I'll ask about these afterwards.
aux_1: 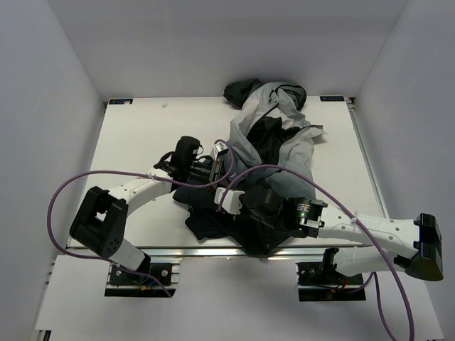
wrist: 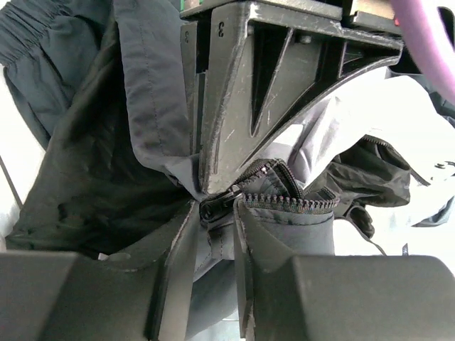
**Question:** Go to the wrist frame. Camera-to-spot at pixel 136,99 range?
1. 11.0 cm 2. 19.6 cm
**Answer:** 2

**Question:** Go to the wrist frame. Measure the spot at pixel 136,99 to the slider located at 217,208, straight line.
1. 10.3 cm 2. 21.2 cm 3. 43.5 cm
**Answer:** 1

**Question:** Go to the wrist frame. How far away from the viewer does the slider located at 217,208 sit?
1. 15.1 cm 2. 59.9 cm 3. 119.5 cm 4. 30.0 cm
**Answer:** 1

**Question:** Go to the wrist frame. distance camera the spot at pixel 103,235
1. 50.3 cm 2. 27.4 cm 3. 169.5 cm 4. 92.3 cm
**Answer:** 2

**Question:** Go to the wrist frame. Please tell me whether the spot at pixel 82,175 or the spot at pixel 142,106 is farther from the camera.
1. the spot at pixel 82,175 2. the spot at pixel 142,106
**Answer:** 1

